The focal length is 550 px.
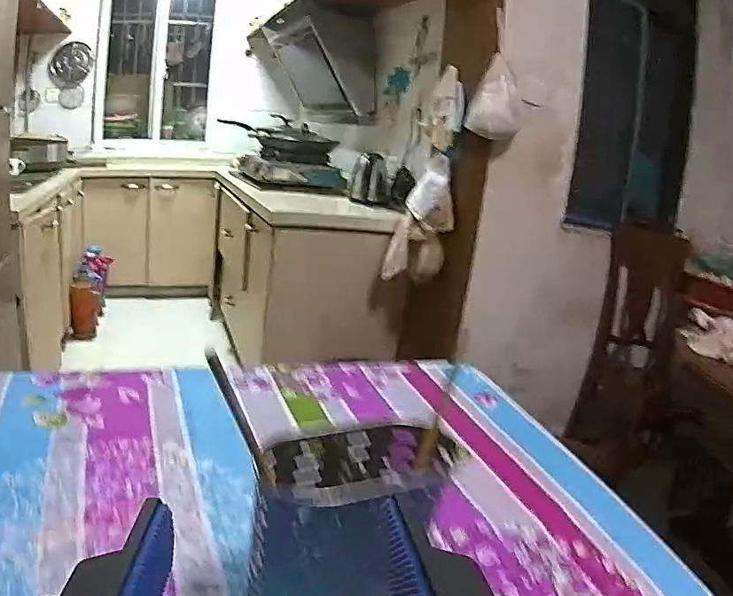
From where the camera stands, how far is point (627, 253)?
76.91 inches

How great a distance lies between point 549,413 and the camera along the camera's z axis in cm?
210.0

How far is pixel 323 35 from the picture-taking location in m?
2.171

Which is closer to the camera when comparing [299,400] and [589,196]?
[299,400]

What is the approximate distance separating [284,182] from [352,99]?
478mm

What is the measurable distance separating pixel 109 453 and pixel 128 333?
7.484ft

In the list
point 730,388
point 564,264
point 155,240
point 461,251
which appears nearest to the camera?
point 730,388

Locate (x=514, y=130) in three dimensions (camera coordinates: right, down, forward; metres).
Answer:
(0.459, -0.509, 1.570)

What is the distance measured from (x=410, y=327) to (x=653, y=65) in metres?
1.519

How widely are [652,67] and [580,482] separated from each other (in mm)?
1987

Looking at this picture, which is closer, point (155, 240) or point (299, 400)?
point (299, 400)

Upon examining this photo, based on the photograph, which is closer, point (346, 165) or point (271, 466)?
point (271, 466)

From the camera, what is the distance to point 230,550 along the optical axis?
0.423 meters

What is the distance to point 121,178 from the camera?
2848 millimetres

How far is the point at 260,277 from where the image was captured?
6.238 ft

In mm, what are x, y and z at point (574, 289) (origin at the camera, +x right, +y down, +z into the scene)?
(780, -47, 1938)

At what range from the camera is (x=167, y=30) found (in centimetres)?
314.0

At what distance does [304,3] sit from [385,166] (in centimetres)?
81.7

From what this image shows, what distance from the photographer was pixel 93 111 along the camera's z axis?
3.002m

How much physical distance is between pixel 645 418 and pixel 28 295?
218.1cm

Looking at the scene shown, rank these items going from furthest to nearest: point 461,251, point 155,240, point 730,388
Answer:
point 155,240 → point 461,251 → point 730,388

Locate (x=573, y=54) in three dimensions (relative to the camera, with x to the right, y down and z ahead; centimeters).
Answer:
(71.9, -82.6, 162.8)

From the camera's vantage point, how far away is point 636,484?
1879mm
